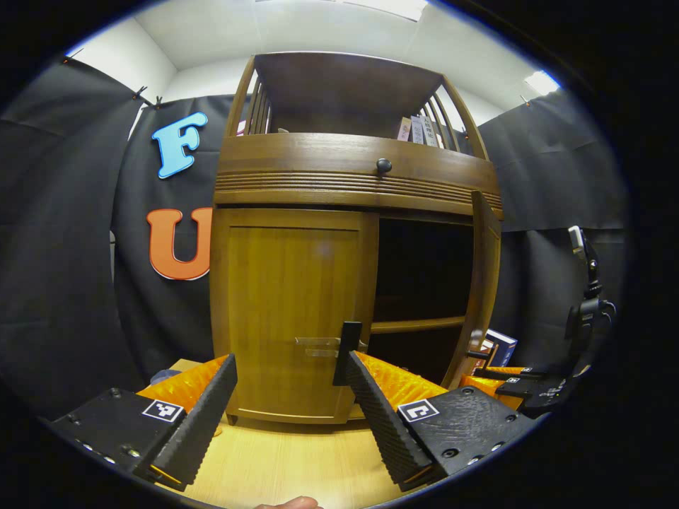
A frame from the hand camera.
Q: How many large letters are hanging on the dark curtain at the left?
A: There are two large letters hanging there.
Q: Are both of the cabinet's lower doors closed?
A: No, the door on the right is open.
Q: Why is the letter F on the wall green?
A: It's blue, not green.
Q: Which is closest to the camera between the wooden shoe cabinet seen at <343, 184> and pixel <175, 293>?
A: wooden shoe cabinet seen at <343, 184>
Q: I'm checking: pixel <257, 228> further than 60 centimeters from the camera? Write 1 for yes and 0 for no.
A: 0
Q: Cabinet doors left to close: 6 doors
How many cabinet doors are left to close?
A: There are 6 doors left to close.
